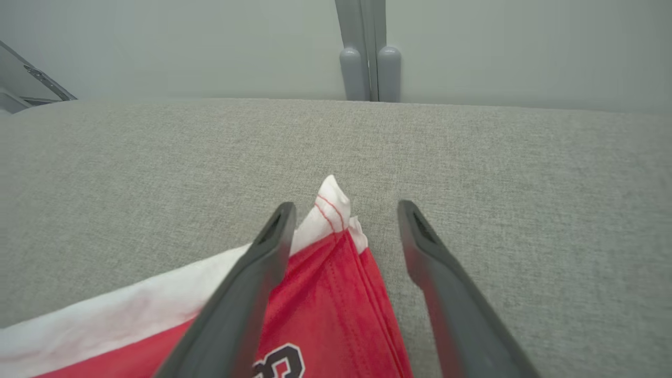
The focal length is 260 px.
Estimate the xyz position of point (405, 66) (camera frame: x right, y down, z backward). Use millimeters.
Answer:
(127, -215, -458)

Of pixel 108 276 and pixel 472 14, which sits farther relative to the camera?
pixel 472 14

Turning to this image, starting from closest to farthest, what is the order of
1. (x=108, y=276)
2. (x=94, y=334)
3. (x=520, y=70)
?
(x=94, y=334)
(x=108, y=276)
(x=520, y=70)

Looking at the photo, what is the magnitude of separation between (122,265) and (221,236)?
0.229 ft

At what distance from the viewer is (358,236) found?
0.465 ft

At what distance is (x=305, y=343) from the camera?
0.119m

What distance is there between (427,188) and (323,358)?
0.108 metres

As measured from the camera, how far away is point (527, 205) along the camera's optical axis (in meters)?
0.144

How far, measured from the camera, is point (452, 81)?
1.498 feet

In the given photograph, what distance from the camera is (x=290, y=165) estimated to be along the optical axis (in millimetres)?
187

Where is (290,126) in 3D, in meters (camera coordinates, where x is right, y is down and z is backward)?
(-0.036, -0.050, -0.213)

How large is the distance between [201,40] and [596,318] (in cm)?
66.1

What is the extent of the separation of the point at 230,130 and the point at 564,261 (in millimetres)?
241

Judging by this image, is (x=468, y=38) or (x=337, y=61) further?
(x=337, y=61)

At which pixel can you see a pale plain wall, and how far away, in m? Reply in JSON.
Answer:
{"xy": [157, 46], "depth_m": 0.557}

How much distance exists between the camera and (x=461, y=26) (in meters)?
0.374

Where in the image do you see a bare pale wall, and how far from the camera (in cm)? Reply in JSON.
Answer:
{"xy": [524, 46], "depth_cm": 37.3}

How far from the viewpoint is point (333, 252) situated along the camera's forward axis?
0.449 ft

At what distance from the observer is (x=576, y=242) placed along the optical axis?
129mm
